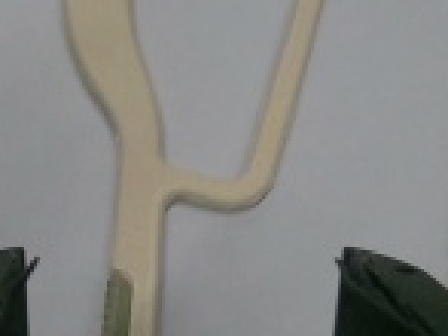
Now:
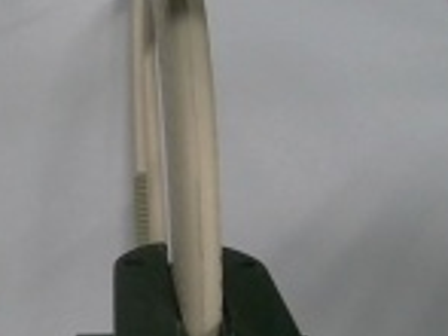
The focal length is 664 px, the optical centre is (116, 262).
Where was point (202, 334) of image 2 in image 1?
moved
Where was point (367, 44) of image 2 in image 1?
out of view
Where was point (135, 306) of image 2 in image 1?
on the gripper
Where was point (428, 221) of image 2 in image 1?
out of view
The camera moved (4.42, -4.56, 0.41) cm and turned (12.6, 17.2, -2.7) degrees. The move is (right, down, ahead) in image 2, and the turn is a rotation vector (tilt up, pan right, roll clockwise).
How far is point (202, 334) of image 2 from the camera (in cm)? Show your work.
Same point in image 1: it moved, so can't triangulate
Depth by eye: about 9.0 cm
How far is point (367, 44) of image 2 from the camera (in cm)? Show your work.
Same point in image 1: out of view, so can't triangulate
Depth by eye: about 33.8 cm
